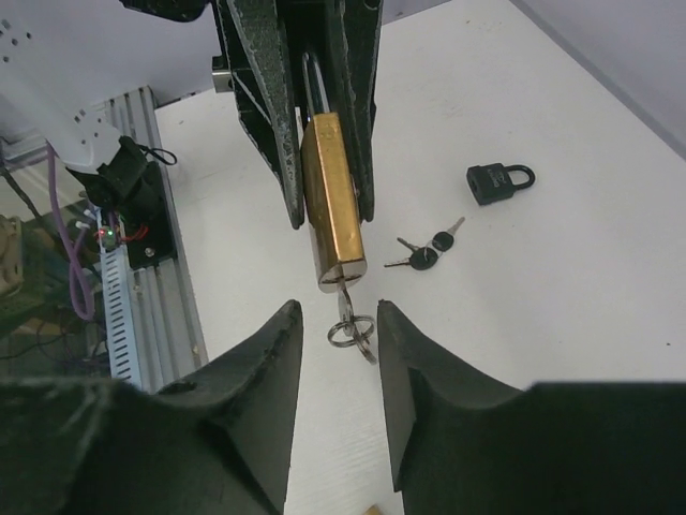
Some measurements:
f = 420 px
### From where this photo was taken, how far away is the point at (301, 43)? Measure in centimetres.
16.5

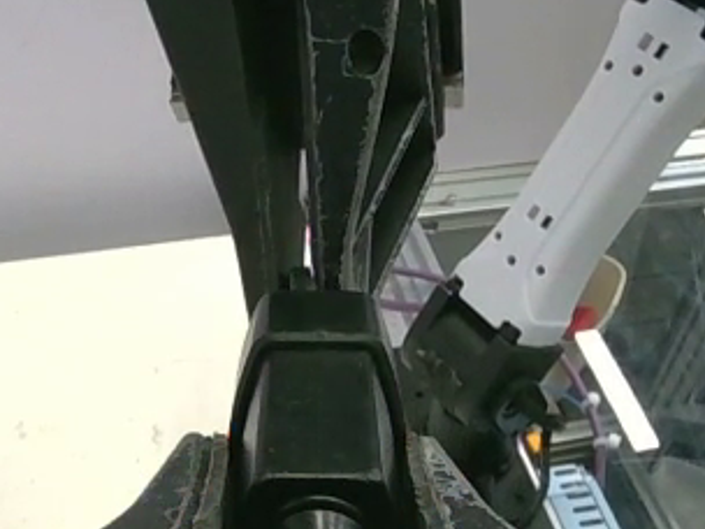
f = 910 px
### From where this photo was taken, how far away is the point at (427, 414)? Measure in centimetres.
60.6

